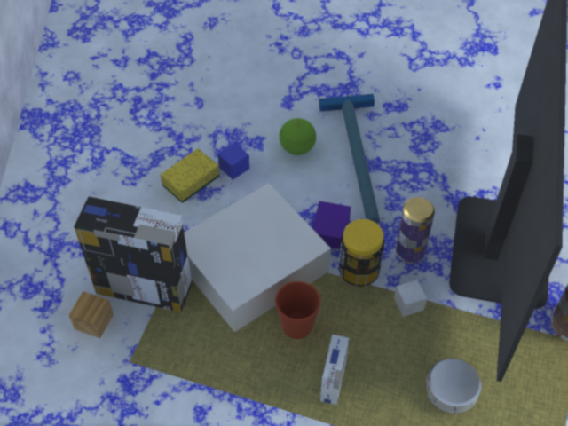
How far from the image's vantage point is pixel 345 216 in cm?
157.7

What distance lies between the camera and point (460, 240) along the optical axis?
1.577 metres

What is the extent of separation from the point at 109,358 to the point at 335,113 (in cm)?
67.8

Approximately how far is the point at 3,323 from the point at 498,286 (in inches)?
33.61

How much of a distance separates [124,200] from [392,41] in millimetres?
692

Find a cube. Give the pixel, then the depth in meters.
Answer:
[410,298], 1.470 meters

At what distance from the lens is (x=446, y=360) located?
1406 mm

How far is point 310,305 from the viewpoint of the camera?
4.808 ft

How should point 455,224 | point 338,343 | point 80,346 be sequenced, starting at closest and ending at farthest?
point 338,343, point 80,346, point 455,224

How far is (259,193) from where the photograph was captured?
156.1 cm

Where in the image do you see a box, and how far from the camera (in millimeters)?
(334, 369), 1338 millimeters

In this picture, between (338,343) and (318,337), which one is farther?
(318,337)

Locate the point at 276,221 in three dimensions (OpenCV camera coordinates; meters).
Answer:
(-0.013, 0.015, 1.525)

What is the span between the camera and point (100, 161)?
170.0 centimetres

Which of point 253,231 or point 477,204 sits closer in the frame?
point 253,231

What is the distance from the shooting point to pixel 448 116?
5.812ft

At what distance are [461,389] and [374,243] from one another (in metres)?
0.271

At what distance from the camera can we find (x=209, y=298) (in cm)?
150.6

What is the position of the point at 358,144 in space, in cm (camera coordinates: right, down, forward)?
(14.5, -13.3, 169.4)
